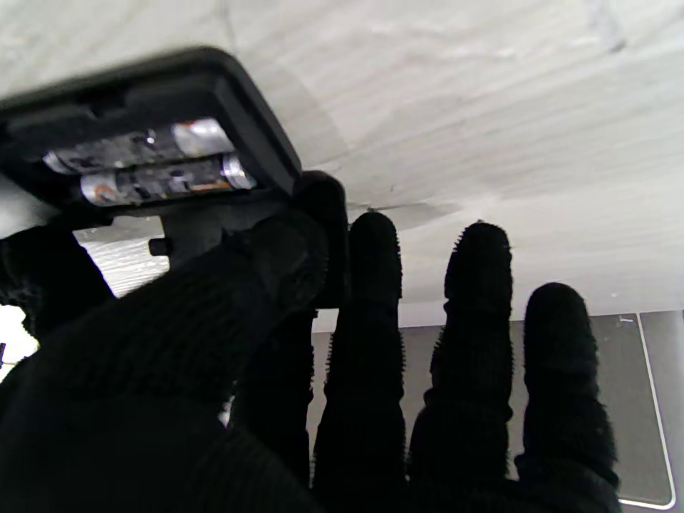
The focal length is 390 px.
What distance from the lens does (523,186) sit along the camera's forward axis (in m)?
0.111

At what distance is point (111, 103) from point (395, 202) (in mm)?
79

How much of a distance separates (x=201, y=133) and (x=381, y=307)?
2.62 inches

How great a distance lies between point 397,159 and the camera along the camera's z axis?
0.098 m

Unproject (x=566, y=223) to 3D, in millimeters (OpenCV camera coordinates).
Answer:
(79, -12, 136)

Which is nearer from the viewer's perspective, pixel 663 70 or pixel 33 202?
pixel 663 70

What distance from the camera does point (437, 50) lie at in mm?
65

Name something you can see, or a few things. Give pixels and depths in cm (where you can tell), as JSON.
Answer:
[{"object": "black remote control", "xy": [244, 93], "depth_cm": 7.1}, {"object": "flat black battery cover", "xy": [200, 228]}]

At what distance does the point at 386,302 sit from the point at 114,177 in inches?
3.10

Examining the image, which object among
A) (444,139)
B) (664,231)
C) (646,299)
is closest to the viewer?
(444,139)

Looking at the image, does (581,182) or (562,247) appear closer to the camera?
(581,182)

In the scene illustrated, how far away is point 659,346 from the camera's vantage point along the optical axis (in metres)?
0.318

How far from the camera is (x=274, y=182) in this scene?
0.300 ft

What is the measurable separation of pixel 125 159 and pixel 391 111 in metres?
0.060

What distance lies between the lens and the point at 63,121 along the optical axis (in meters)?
0.076

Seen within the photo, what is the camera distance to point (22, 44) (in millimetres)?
65

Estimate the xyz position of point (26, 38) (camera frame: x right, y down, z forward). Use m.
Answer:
(-0.052, -0.036, 0.064)

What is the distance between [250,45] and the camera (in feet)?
0.212
